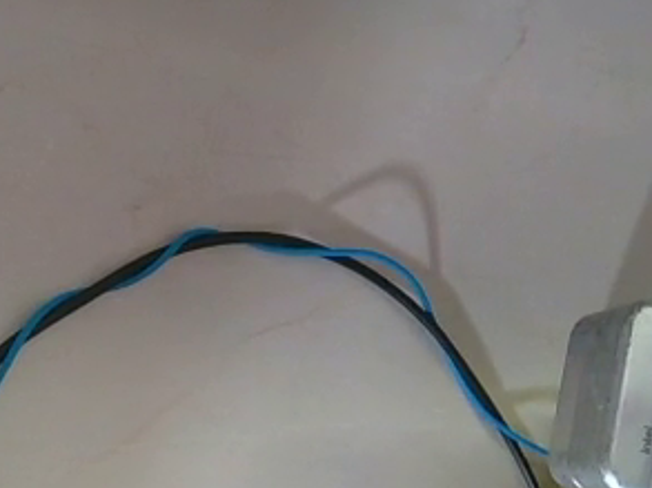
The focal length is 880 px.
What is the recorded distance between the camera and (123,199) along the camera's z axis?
0.693 feet

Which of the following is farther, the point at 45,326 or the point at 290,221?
the point at 290,221

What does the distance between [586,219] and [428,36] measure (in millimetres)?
87

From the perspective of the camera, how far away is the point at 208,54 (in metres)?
0.225

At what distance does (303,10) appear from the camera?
242 mm

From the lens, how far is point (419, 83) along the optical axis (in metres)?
0.264

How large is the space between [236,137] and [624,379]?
0.366 ft

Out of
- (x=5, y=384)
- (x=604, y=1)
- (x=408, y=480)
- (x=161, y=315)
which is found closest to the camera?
(x=5, y=384)

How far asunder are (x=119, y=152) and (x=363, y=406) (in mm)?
100

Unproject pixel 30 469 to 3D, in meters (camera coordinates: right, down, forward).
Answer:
(-0.069, 0.052, 0.196)

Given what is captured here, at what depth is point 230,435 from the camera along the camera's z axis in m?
0.226

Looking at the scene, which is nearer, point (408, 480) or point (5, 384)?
point (5, 384)

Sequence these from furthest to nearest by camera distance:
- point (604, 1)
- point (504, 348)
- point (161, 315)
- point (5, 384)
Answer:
point (604, 1) → point (504, 348) → point (161, 315) → point (5, 384)

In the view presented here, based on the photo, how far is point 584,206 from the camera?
0.303 meters

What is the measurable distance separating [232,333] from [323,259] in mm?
34

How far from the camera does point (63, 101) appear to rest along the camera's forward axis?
204 mm

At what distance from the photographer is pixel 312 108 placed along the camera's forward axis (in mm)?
243

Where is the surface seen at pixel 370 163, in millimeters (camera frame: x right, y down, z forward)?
(12, -22, 253)

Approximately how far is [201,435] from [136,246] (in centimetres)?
5.1

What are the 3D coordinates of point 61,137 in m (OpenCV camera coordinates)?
(-0.062, -0.025, 0.203)

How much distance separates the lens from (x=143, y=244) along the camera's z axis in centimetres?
21.4

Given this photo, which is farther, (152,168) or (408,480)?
(408,480)

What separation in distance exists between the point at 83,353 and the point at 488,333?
131 millimetres
